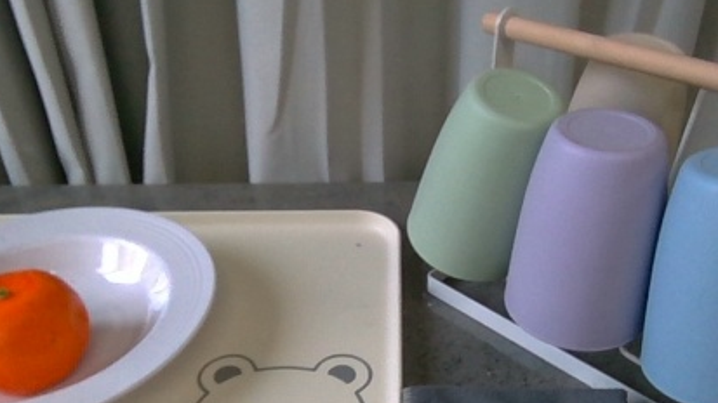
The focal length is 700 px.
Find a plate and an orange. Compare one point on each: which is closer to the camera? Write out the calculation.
Plate: pixel (138, 268), depth ≈ 47.3 cm
Orange: pixel (19, 323), depth ≈ 37.1 cm
Depths: 37.1 < 47.3
Closer: orange
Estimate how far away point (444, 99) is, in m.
0.588
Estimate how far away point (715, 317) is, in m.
0.296
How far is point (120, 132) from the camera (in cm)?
60.3
